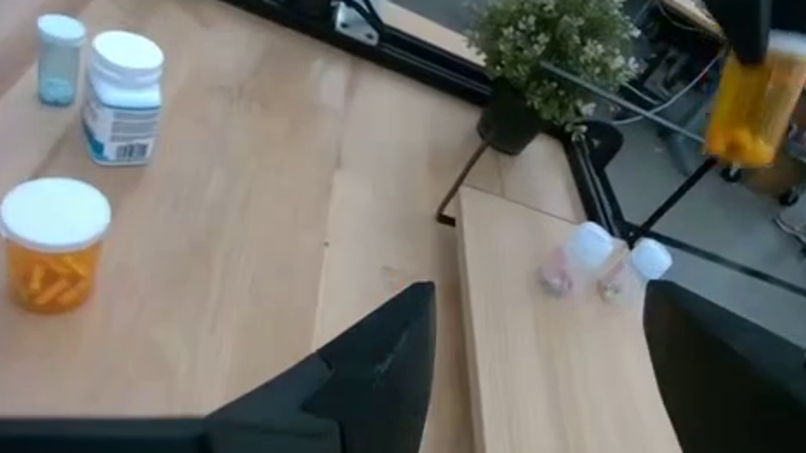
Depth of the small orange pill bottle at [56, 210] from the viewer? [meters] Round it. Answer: Maybe 0.28m.
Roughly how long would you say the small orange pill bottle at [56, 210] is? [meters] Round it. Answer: 0.07m.
